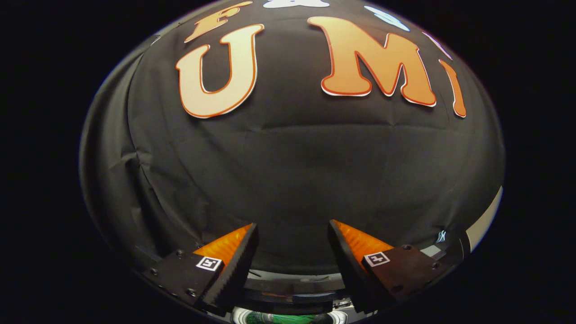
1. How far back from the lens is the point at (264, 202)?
42.4 cm.
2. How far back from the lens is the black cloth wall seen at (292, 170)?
37.2 cm.
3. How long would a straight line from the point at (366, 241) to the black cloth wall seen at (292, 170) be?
29.1 cm.
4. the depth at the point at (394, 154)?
32.2 cm.
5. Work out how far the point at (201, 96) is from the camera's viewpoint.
30.9 cm.
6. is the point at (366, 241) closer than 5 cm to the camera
Nope.
